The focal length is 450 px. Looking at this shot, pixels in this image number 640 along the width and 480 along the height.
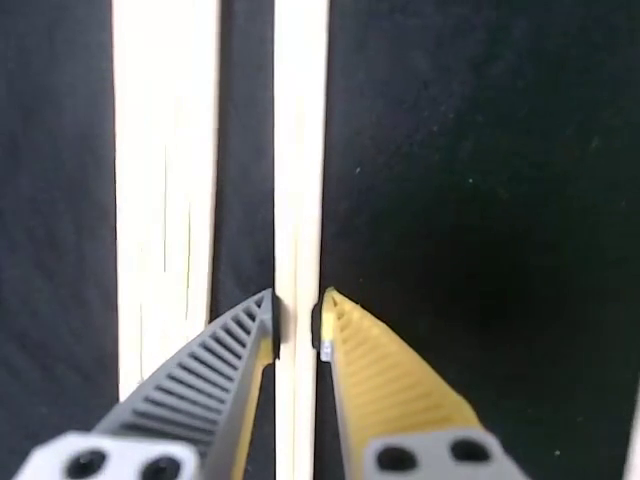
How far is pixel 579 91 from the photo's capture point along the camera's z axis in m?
0.115

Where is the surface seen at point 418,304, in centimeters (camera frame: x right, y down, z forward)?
(3.3, 2.1, 13.9)

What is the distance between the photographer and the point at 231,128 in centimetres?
13.0

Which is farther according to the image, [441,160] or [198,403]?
[441,160]

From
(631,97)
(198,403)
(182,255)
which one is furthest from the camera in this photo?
(182,255)

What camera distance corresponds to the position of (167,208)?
140 millimetres

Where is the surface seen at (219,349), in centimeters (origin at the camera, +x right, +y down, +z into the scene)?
(-2.0, 2.6, 10.3)

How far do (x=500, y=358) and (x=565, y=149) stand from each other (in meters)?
0.065

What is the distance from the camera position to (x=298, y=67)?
0.123m

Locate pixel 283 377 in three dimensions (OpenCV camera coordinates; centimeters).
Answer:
(-0.8, 4.6, 14.6)

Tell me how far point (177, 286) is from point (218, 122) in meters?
0.054

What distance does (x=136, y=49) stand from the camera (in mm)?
130

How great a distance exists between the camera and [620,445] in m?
0.148

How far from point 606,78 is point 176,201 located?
0.121 meters

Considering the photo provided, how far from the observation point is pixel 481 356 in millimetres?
141

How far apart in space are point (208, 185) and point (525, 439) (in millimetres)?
131

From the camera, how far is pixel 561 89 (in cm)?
11.6

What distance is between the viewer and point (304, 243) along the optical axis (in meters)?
0.135

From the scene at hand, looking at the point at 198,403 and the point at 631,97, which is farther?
the point at 631,97

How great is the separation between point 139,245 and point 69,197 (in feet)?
0.089

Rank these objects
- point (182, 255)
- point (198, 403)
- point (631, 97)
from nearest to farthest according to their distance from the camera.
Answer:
1. point (198, 403)
2. point (631, 97)
3. point (182, 255)

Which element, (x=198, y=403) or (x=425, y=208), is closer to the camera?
(x=198, y=403)

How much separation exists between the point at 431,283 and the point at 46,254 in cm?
12.7
